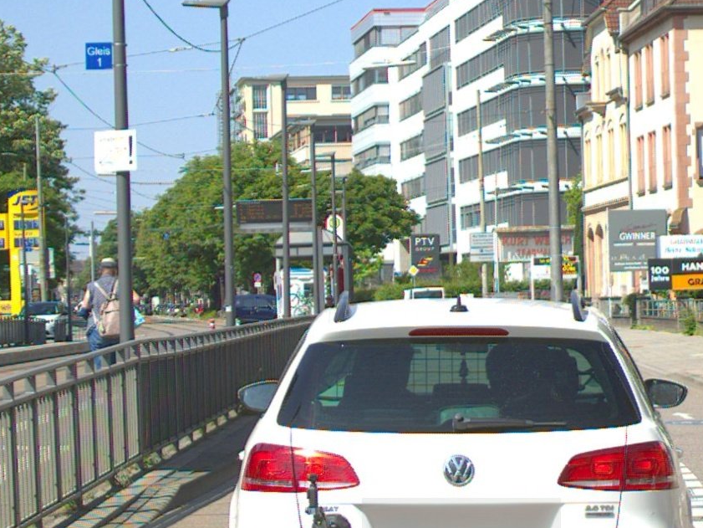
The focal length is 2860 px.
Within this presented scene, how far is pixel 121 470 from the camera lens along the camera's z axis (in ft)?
62.0

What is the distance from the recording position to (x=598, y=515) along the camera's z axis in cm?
969

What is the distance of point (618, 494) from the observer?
9782 mm

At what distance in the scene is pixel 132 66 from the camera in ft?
71.8

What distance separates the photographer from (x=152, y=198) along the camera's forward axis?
21725 mm

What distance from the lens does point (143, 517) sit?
17.9 meters

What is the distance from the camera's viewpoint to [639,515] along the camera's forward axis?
971 centimetres
